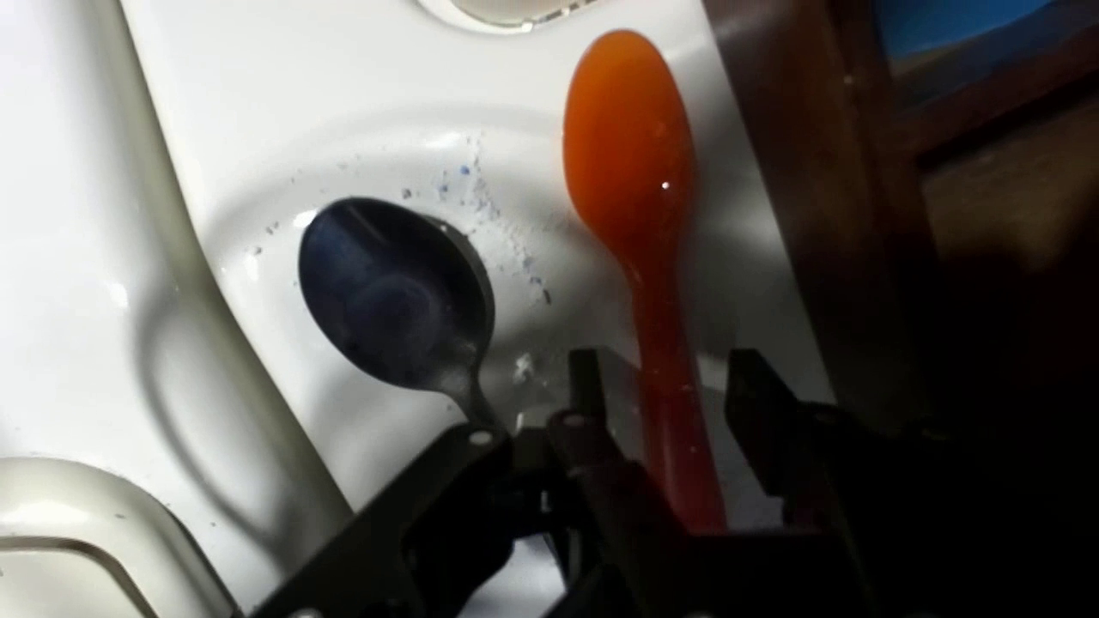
What's the straight distance from the orange spoon at x=628, y=130 over to the dark metal spoon at x=391, y=269 (meters)? Round it. Return JSON. Answer: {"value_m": 0.06}
Set the gripper width for the dark metal spoon at x=391, y=269: how wide is it (meters)? Round it. Return JSON. Answer: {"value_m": 0.05}
